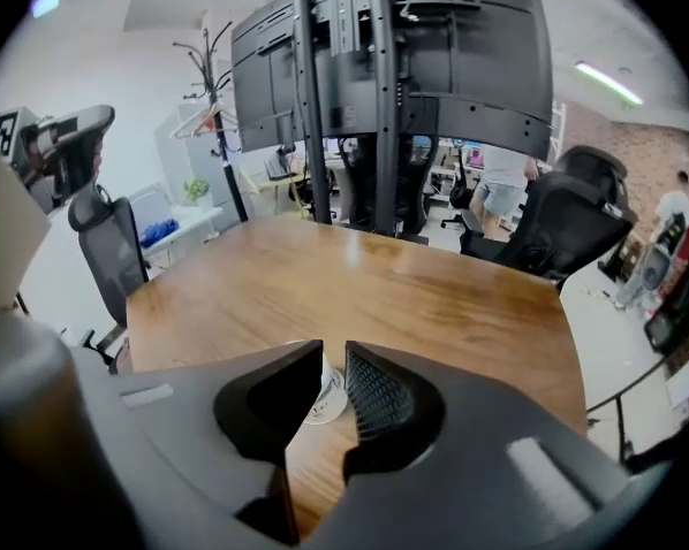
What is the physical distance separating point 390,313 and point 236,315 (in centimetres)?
25.7

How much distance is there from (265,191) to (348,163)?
1.283 meters

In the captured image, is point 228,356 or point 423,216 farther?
point 423,216

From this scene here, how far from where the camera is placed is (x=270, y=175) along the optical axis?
1.596 m

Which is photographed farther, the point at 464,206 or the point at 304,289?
the point at 464,206

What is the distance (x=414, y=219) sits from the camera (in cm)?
97.6

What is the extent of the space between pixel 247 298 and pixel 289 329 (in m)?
0.118

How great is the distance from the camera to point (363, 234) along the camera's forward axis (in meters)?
0.454

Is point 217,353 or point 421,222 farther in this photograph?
point 421,222

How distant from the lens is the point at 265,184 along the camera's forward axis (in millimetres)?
1511

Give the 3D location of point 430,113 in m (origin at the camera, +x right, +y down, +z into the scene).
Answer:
(0.215, -0.388, 0.299)

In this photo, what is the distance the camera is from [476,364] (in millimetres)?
186

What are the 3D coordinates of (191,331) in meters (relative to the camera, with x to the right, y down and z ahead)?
(-0.268, 0.106, 0.242)

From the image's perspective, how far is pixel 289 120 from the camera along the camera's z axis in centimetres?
45.1

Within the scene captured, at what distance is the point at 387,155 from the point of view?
337 mm

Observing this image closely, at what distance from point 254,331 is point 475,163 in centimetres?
294.5

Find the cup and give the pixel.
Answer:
(325, 396)

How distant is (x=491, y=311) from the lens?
241 millimetres
